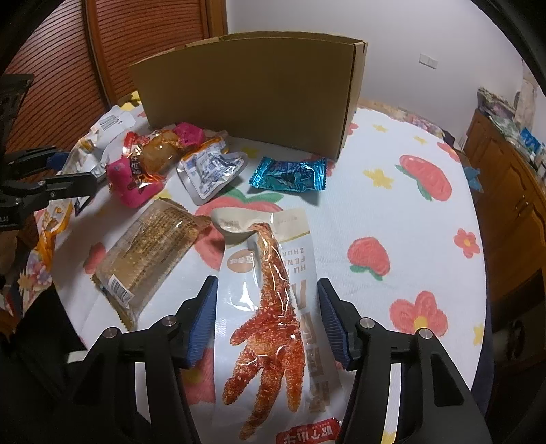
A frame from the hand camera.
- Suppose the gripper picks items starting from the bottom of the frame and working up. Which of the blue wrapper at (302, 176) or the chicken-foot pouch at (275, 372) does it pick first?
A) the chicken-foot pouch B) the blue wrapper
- A
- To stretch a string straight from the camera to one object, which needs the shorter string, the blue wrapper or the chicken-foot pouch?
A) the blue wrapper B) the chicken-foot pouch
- B
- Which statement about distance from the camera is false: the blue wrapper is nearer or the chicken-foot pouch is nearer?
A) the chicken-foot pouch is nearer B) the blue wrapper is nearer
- B
